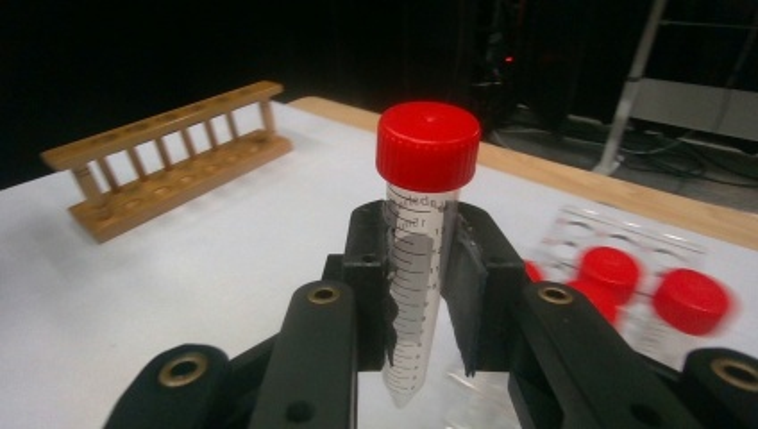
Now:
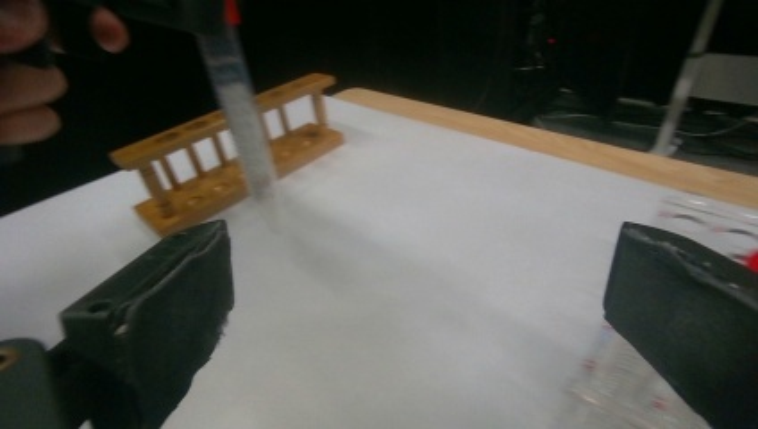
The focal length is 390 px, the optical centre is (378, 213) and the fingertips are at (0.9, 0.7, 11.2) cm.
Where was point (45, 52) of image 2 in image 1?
out of view
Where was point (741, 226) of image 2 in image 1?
[619, 231]
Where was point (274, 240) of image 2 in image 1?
[208, 243]
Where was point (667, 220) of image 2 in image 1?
[562, 227]
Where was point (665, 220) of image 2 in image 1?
[561, 227]
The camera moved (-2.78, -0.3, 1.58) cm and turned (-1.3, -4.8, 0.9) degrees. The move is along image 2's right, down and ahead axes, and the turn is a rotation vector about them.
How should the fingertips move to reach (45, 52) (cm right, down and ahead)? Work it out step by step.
Match in image 1: out of view, so can't triangulate
Depth by eye ≈ 15.7 cm
Right of the camera = (x - centre x) * depth / focal length = (45 - 378) * 15.7 / 390 = -13.4 cm
Down from the camera = (y - centre y) * depth / focal length = (52 - 213) * 15.7 / 390 = -6.5 cm
Offset = (right, down, depth) - fingertips = (-13.4, -6.5, 15.7) - (0.9, 0.7, 11.2) = (-14.3, -7.2, 4.5) cm
Would the fingertips close on that exact spot? no
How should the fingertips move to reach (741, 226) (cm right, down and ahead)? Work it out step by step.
Match in image 1: (619, 231)
Lens distortion: small
With the camera's turn undone = (619, 231) rotated by (1.3, 4.8, -0.9) degrees = (667, 219)
Disparity in x = 667 - 741 = -74 px
Pixels from centre = 667 - 378 = 289 px
Depth = (focal length * move right - pixels from centre * move ahead) / disparity = (390 * (-2.78) - 289 * 1.58) / (-74) = (-1084.2 - 456.62) / (-74) = -1540.82 / (-74) = 20.8 cm
Right of the camera = (x - centre x) * depth / focal length = (741 - 378) * 20.8 / 390 = 19.4 cm
Down from the camera = (y - centre y) * depth / focal length = (226 - 213) * 20.8 / 390 = 0.7 cm
Offset = (right, down, depth) - fingertips = (19.4, 0.7, 20.8) - (0.9, 0.7, 11.2) = (18.5, 0.0, 9.6) cm
Would the fingertips close on that exact spot? no
